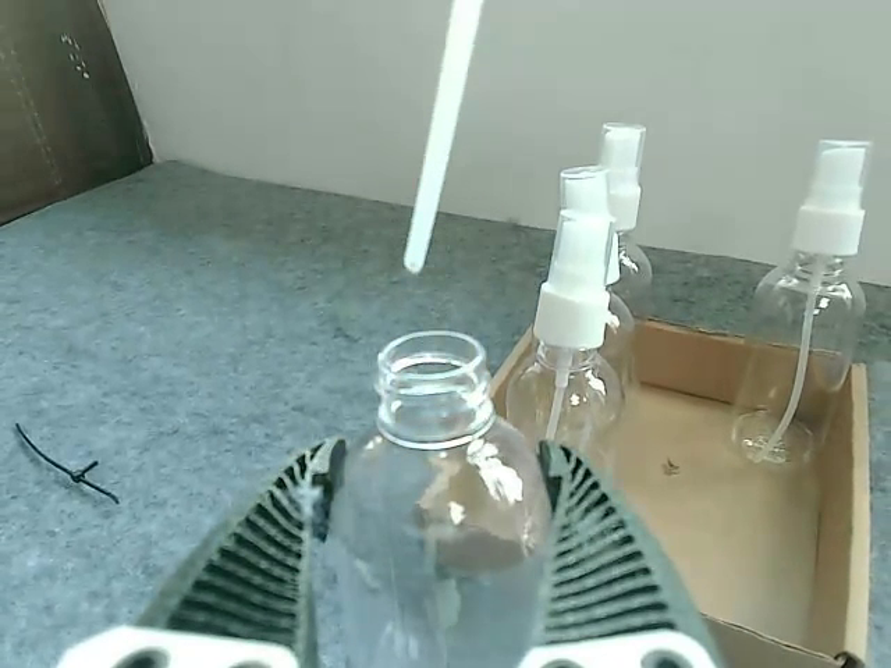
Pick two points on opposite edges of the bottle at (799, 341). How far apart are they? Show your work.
Actual span ≈ 14.8 cm
Edges: (769, 463), (850, 142)
Apparent span = √((850 − 769)² + (463 − 142)²) = 331 px
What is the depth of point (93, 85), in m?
0.65
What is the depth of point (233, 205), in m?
0.61
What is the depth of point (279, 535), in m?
0.10
